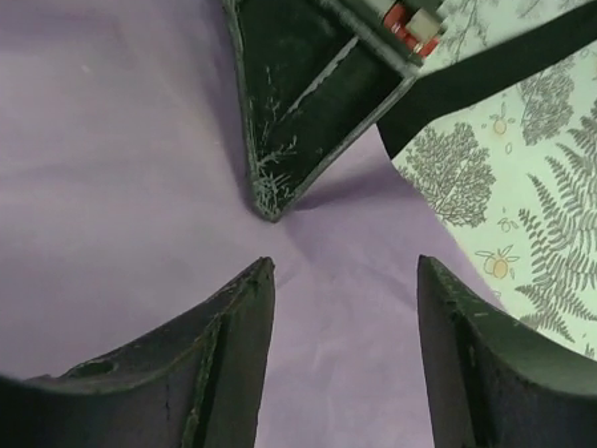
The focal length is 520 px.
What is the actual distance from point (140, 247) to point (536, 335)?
0.548 feet

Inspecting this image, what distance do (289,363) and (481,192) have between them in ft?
0.455

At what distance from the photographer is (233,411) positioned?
10.3cm

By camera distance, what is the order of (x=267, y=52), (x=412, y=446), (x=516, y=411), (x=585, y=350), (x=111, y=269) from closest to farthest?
1. (x=516, y=411)
2. (x=267, y=52)
3. (x=111, y=269)
4. (x=412, y=446)
5. (x=585, y=350)

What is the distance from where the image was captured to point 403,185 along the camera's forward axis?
261 mm

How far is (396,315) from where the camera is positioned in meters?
0.263

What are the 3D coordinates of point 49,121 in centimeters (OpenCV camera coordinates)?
(-9.4, -3.9, 20.5)

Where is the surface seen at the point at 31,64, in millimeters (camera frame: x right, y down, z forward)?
(-100, -60, 202)

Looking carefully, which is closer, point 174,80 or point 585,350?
point 174,80

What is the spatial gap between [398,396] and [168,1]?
0.701ft

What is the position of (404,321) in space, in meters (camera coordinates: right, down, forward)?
(0.055, 0.050, 0.265)

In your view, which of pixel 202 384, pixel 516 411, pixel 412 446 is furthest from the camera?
pixel 412 446

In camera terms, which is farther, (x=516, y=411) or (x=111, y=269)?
(x=111, y=269)

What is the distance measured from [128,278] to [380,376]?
5.10 inches

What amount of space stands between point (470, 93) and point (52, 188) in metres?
0.208

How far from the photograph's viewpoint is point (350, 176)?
0.249 metres

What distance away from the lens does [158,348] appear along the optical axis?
0.088 metres

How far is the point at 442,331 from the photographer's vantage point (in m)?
0.107

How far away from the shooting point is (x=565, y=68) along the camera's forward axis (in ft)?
0.991

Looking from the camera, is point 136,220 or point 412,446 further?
point 412,446

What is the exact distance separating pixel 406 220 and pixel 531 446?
21.1 cm

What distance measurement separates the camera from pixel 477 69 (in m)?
0.278

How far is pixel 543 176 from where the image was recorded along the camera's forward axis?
0.297m
